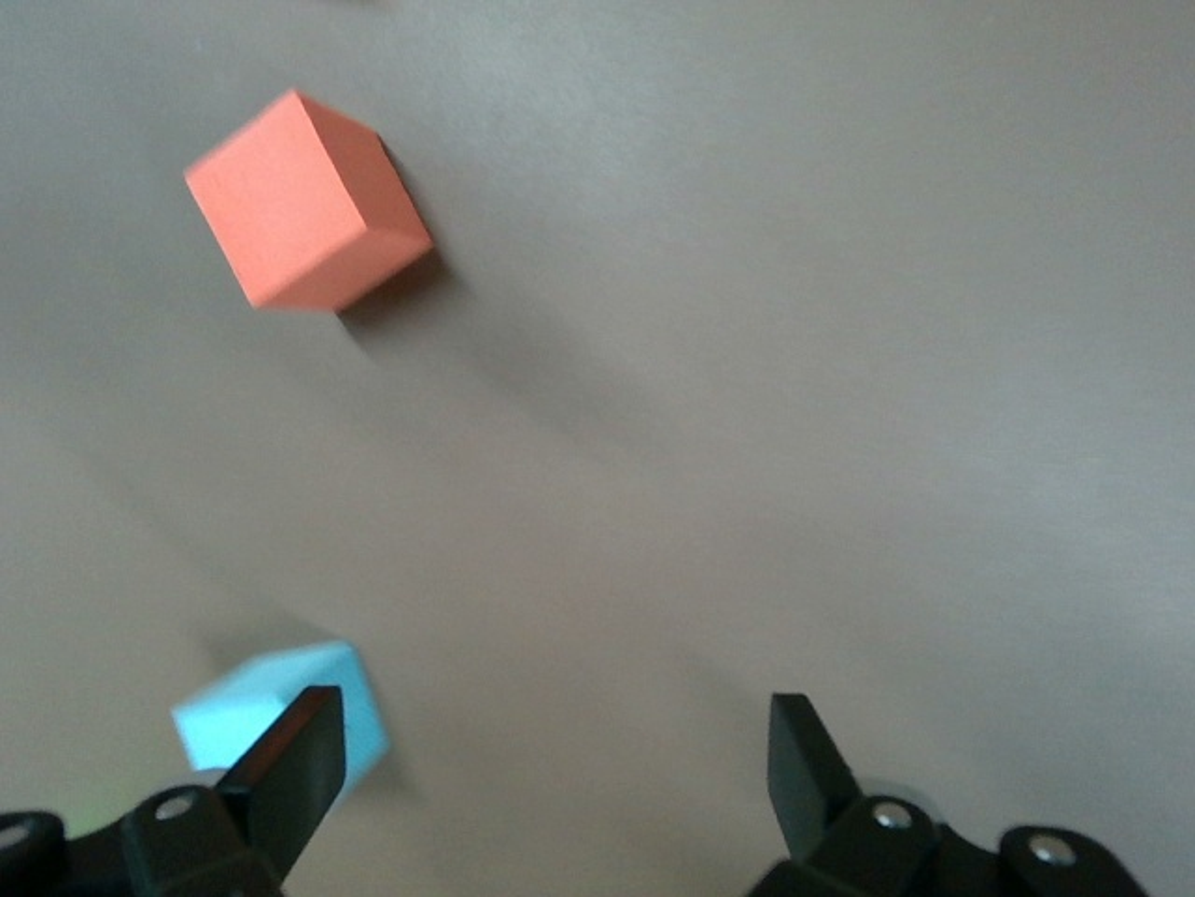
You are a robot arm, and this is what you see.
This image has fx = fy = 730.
Measured across, the orange block comes to 8 cm.
Measured from the camera, the orange block is 28 cm away.
